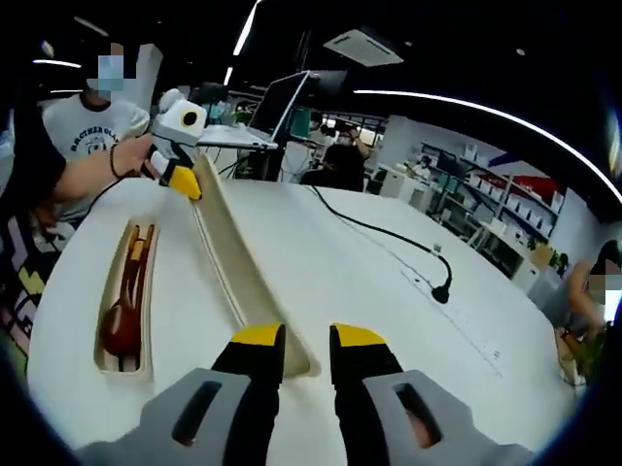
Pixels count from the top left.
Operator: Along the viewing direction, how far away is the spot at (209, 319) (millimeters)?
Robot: 169 mm
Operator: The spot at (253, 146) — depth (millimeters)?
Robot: 487 mm
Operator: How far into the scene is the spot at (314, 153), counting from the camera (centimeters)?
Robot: 206.8 cm
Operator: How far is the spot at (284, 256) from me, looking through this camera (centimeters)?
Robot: 29.8 cm
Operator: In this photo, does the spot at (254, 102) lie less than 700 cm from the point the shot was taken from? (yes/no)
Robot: yes
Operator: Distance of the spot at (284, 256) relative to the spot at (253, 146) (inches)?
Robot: 13.4 in
